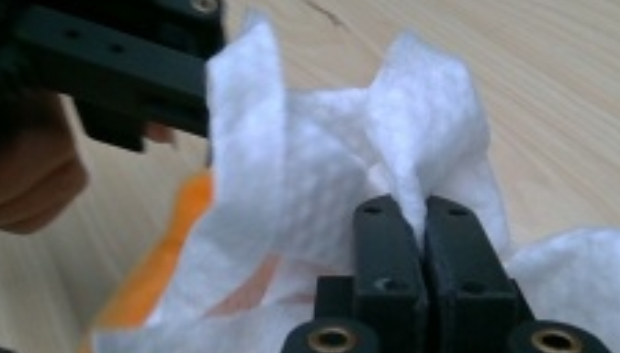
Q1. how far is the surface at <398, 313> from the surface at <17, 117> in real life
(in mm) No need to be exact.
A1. 133 millimeters

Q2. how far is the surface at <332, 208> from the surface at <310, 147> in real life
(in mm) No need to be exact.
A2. 13 millimeters

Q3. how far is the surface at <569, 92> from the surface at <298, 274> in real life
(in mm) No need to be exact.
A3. 233 millimeters

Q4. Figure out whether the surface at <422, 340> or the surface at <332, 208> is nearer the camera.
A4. The surface at <422, 340>

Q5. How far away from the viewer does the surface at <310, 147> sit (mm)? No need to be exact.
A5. 113 millimeters

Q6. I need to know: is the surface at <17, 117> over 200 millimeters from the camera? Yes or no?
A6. No

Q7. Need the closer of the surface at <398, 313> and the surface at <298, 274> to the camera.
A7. The surface at <398, 313>

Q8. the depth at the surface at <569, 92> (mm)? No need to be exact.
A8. 300 millimeters

